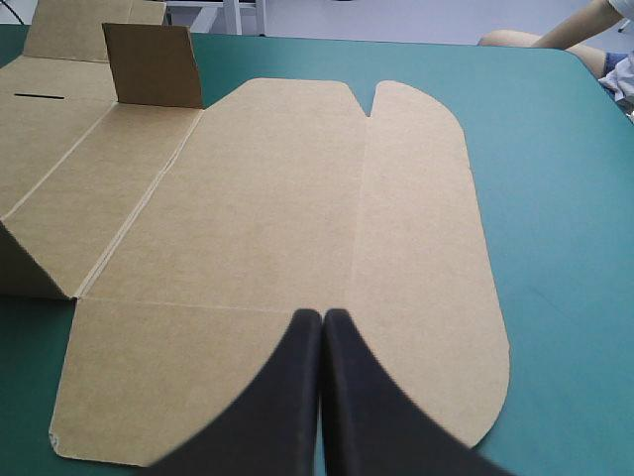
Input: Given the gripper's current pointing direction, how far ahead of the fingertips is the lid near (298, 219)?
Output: 27.7 cm
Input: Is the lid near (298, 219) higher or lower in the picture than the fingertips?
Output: Higher
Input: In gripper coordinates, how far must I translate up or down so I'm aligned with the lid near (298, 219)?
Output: 7.5 cm down
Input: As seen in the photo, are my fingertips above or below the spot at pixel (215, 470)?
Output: Above
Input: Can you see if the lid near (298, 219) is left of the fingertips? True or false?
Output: True
